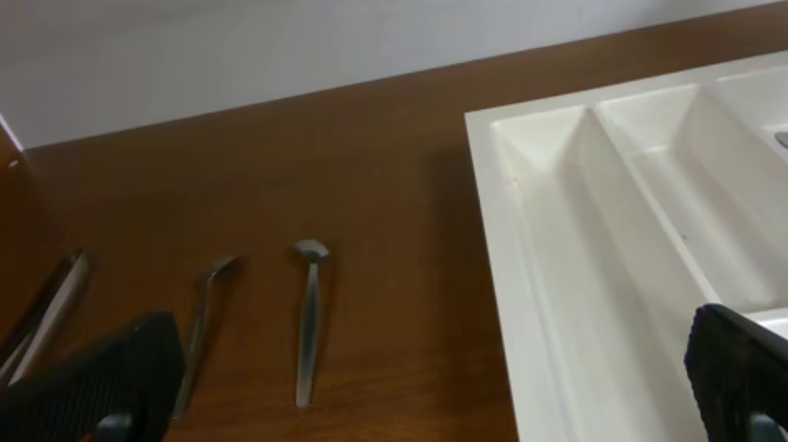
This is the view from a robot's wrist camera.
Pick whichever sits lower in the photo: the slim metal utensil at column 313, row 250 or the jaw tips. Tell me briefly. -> The jaw tips are lower in the photo.
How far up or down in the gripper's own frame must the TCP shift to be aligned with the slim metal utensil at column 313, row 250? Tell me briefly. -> Shift 16.6 centimetres down.
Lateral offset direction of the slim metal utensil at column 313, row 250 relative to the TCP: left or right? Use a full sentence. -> With the gripper as reference, the slim metal utensil at column 313, row 250 sits to the left.
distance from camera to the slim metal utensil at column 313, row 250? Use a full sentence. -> The z-distance from the camera to the slim metal utensil at column 313, row 250 is 38.9 centimetres.
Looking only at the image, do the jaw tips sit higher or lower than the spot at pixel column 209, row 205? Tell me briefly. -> In the image, the jaw tips appear lower than the spot at pixel column 209, row 205.
